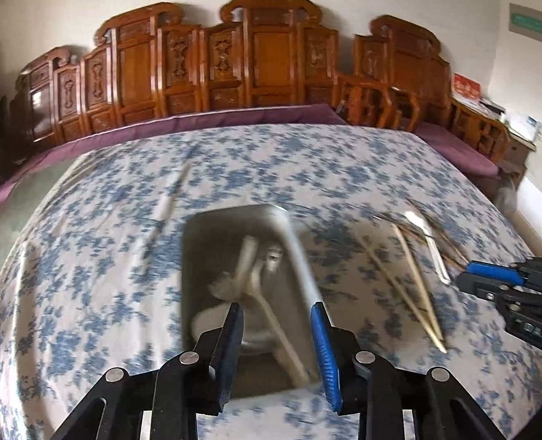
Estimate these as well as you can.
* **foreground pick, the spot at pixel x=200, y=82 vs the spot at pixel x=315, y=395:** The spot at pixel x=315, y=395.
* **closer one (the spot at pixel x=257, y=378, the spot at pixel x=334, y=208):** The spot at pixel x=257, y=378.
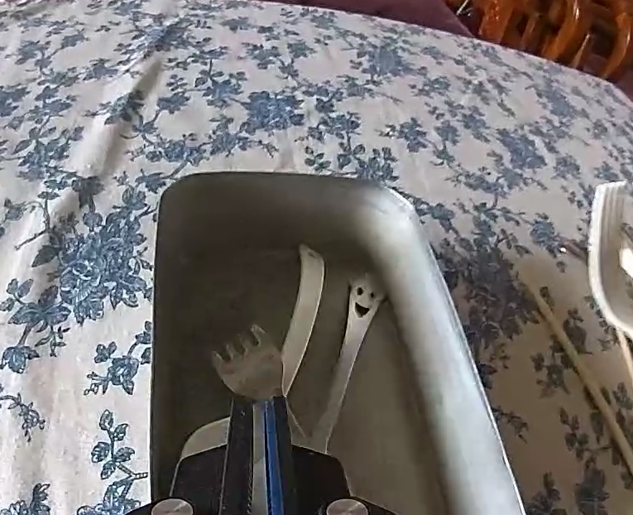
* **foreground pick, the spot at pixel x=435, y=17 vs the spot at pixel x=113, y=339:** The spot at pixel x=113, y=339.
* **closer one (the spot at pixel x=222, y=486, the spot at pixel x=335, y=244):** The spot at pixel x=222, y=486.
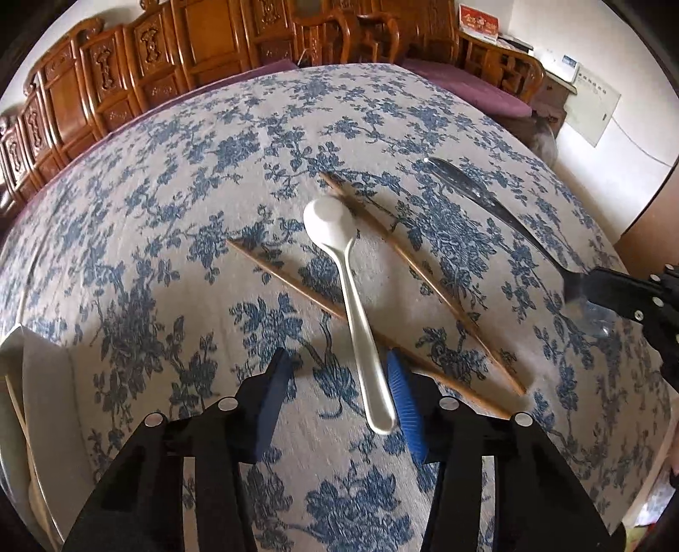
* **foreground pick, the spot at pixel x=504, y=112 vs the spot at pixel x=305, y=488:** The spot at pixel x=305, y=488.
* **closer one (the spot at pixel x=207, y=221, the spot at pixel x=299, y=443):** The spot at pixel x=299, y=443.
